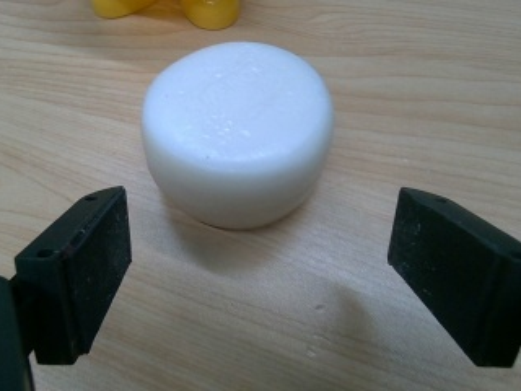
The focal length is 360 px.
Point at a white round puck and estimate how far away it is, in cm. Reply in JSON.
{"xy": [236, 129], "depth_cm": 10.7}
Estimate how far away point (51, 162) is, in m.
0.150
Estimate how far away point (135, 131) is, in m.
0.157
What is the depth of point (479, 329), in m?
0.067
